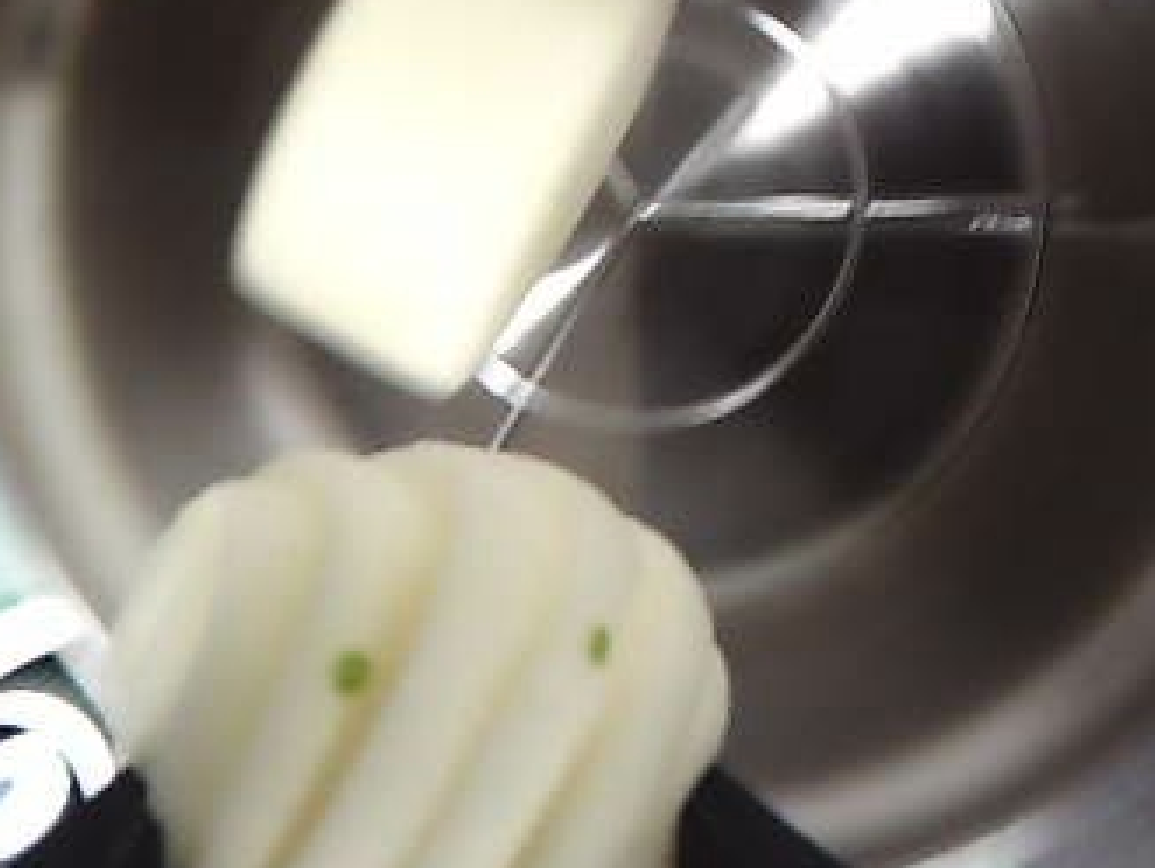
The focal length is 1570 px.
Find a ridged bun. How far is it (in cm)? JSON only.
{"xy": [418, 796], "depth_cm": 10.9}
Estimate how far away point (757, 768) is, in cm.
17.7
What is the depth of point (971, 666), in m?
0.177
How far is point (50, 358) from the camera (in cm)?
17.3
